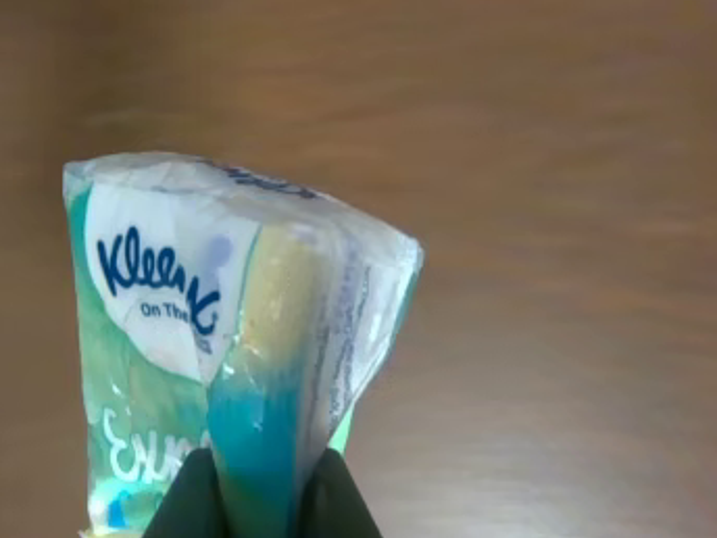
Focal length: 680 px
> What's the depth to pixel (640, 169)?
19.1 centimetres
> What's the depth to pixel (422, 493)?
19.8 centimetres
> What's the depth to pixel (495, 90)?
18.2 centimetres
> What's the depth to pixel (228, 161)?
17.5 centimetres
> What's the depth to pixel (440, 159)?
18.3 centimetres
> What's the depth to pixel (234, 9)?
16.9 centimetres
